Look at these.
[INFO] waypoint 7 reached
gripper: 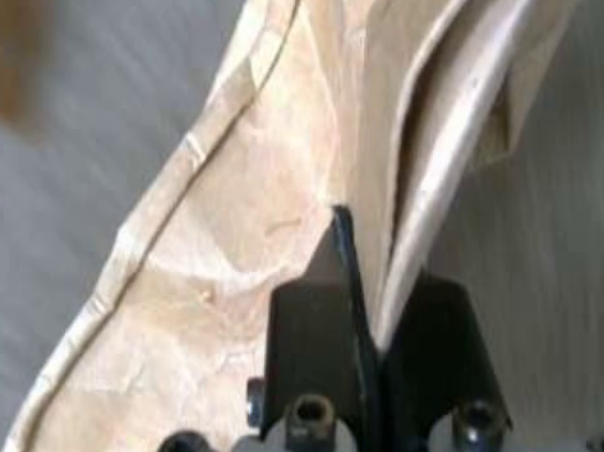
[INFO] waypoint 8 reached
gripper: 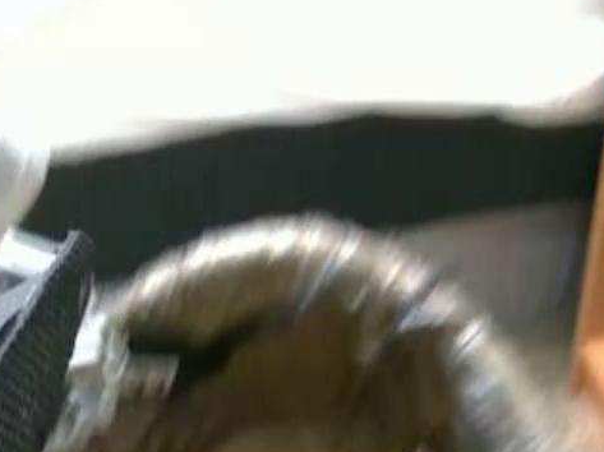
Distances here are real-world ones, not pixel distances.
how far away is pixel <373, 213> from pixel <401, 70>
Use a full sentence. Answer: Measured in 3D, the distance from pixel <401, 70> to pixel <373, 213> is 14.2 cm.
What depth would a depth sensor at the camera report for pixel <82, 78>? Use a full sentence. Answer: The camera sees pixel <82, 78> at a depth of 51.3 cm.
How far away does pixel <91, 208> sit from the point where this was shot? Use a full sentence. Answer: The distance from the camera to pixel <91, 208> is 58.3 cm.
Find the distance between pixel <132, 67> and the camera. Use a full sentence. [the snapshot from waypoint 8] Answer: Seen from the camera, pixel <132, 67> lies at a depth of 51.5 cm.
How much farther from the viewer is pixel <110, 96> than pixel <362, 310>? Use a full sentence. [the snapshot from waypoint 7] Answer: Depth-wise, pixel <110, 96> exceeds pixel <362, 310> by 12.5 cm.
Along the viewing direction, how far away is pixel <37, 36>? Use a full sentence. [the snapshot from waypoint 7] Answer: Relative to the camera, pixel <37, 36> sits at a depth of 23.8 cm.
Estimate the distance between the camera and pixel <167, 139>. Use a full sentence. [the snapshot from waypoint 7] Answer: In camera coordinates, pixel <167, 139> has a depth of 23.3 cm.
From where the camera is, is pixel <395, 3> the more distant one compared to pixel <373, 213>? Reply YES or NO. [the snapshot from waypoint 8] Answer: NO
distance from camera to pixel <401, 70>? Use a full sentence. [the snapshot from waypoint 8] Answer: The distance from the camera to pixel <401, 70> is 54.1 cm.
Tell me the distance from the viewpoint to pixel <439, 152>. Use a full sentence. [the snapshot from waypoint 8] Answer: The distance from the camera to pixel <439, 152> is 62.9 cm.
